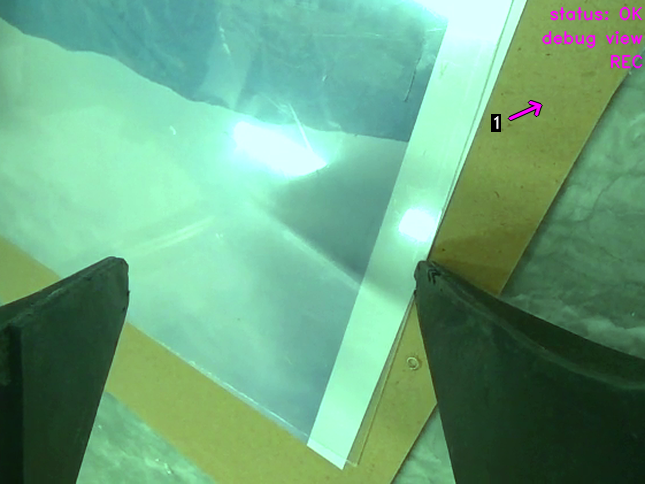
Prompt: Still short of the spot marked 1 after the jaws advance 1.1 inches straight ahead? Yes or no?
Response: No

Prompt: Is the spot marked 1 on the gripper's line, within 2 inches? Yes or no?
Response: No

